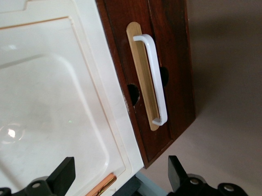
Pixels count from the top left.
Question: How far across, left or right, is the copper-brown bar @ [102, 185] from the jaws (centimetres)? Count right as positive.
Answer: -3.8

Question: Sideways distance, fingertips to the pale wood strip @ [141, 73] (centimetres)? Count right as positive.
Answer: 2.9

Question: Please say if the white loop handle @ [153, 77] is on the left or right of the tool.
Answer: right

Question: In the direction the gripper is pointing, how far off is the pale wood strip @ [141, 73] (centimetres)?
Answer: 12.5

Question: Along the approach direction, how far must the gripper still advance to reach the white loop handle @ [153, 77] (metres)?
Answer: 0.108

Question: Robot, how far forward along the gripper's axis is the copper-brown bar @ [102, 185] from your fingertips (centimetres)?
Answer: 8.6

